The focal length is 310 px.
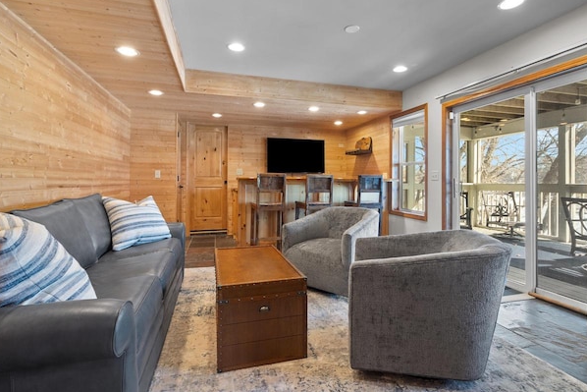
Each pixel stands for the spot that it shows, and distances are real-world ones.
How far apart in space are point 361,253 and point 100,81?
3324mm

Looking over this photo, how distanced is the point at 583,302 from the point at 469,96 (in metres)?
2.21

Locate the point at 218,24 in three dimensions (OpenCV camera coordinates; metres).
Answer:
(-0.65, -1.49, 2.69)

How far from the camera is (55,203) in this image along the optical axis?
212 cm

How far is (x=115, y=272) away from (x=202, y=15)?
2076 mm

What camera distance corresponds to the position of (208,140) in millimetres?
6224

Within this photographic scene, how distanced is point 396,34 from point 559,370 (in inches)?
109

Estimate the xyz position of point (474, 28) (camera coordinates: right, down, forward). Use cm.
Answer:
(160, -148, 270)

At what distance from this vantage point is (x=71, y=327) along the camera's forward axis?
3.19 feet

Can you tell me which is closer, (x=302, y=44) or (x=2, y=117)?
(x=2, y=117)

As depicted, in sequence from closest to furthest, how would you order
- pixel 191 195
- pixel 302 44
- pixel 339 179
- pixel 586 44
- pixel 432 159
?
pixel 586 44 → pixel 302 44 → pixel 432 159 → pixel 339 179 → pixel 191 195

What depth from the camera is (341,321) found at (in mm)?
2233

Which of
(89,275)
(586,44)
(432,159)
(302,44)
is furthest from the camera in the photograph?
(432,159)

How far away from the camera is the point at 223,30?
9.24 ft

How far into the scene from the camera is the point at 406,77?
4002mm

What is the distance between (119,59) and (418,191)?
3980mm

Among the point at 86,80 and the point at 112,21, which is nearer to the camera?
the point at 112,21

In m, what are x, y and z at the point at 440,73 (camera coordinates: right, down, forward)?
(1.84, -1.53, 3.83)

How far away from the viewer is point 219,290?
64.9 inches

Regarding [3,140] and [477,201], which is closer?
[3,140]

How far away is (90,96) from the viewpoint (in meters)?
3.31

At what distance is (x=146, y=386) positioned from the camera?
145 centimetres

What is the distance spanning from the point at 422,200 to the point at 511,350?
273 cm
